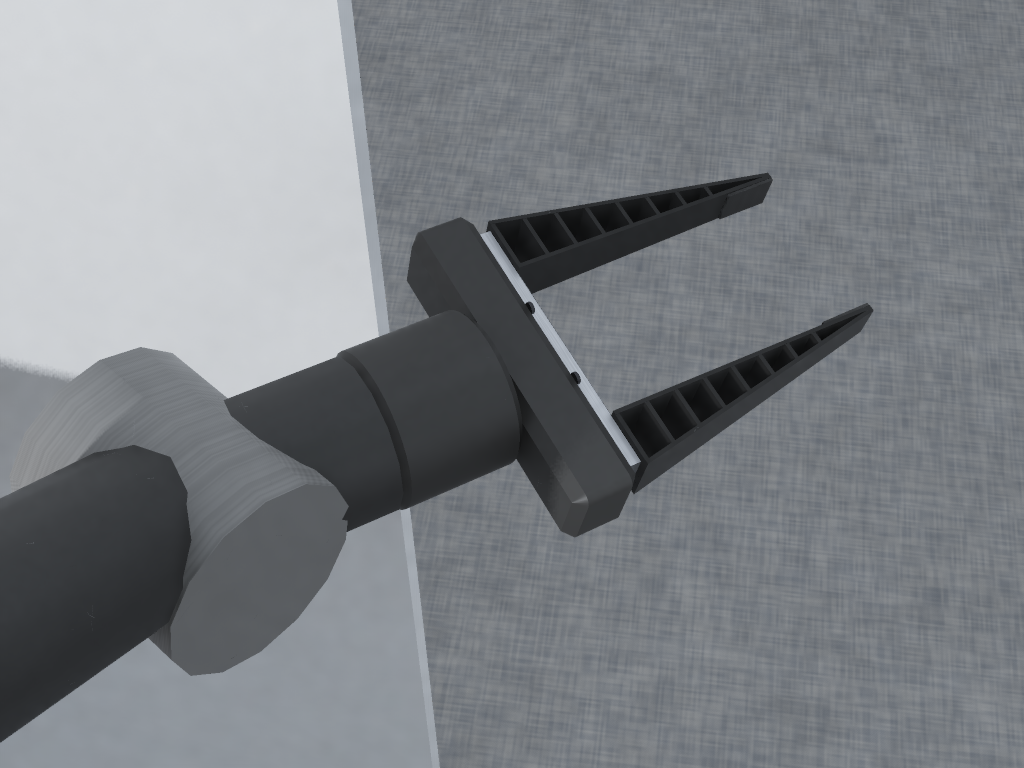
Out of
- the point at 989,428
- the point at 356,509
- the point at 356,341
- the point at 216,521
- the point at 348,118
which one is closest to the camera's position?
the point at 216,521

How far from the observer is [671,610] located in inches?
61.75

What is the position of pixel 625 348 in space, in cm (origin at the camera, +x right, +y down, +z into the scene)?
(13.2, -4.1, 178.0)

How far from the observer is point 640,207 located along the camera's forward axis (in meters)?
0.62

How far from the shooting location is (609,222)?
62.0 cm

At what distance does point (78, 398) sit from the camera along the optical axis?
1.655 feet

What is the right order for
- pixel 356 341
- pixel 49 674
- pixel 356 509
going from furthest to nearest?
pixel 356 341 → pixel 356 509 → pixel 49 674

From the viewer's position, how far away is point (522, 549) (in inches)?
63.57

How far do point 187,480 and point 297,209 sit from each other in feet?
0.73

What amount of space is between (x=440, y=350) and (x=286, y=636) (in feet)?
1.70

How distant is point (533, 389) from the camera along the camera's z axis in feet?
1.81

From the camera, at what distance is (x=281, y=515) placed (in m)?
0.49

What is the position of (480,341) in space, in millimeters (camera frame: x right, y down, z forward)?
(-11, -15, 540)

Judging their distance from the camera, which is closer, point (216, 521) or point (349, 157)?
point (216, 521)

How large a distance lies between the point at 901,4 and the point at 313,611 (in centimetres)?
152.1

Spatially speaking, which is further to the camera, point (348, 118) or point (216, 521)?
point (348, 118)

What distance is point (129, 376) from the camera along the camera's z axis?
51.1 centimetres

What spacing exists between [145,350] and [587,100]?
1574 millimetres

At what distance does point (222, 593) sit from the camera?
49.0 centimetres

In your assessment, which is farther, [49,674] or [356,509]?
[356,509]

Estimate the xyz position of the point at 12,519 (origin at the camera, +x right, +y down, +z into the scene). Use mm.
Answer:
(-140, 38, 429)

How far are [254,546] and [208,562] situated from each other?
2.0 cm

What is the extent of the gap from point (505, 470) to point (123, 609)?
1.24m
